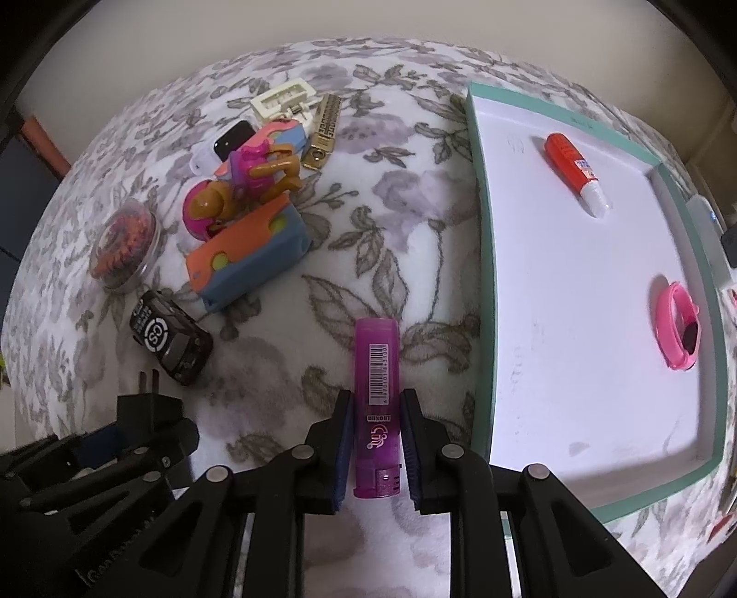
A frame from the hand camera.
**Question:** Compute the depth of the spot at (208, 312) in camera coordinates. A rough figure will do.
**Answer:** Its depth is about 15 cm.

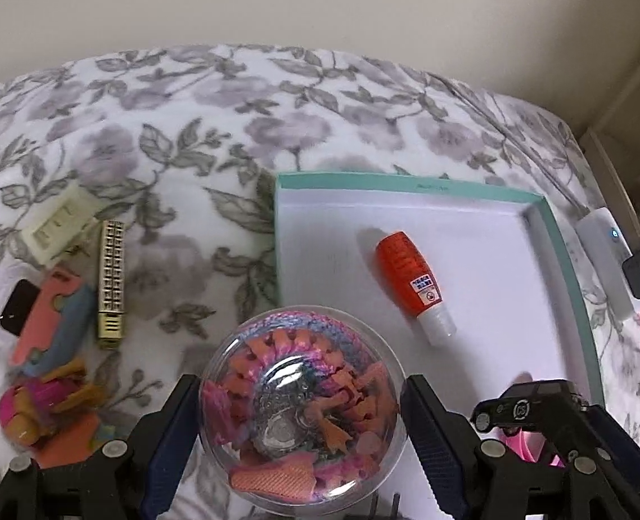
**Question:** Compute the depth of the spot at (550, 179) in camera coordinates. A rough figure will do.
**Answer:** Its depth is about 32 cm.

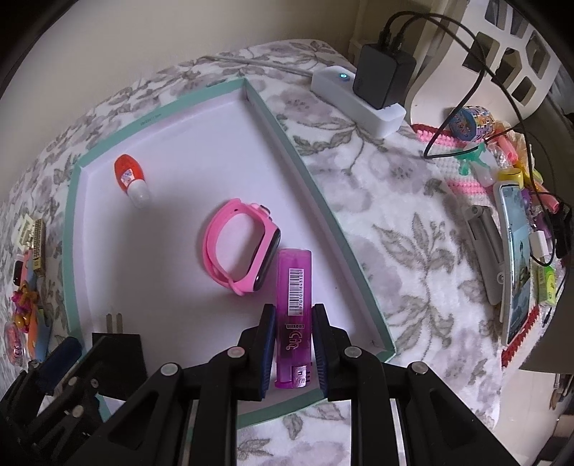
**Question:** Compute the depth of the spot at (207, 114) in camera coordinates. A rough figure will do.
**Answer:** Its depth is about 20 cm.

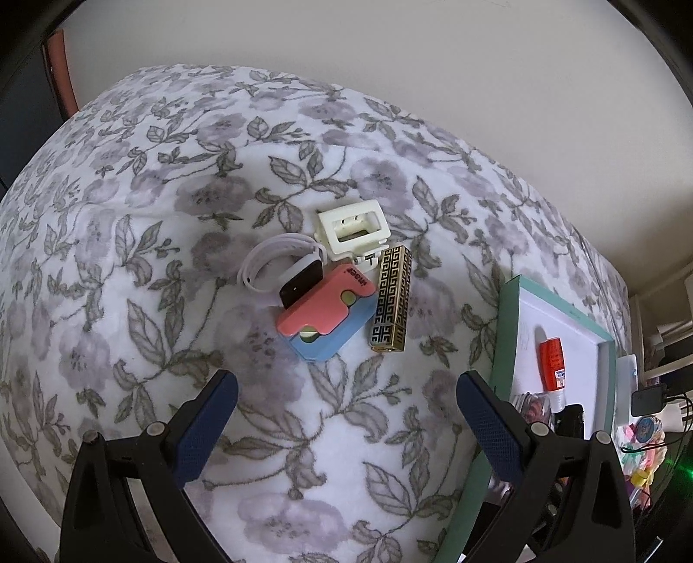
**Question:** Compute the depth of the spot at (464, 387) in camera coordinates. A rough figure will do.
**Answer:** Its depth is about 10 cm.

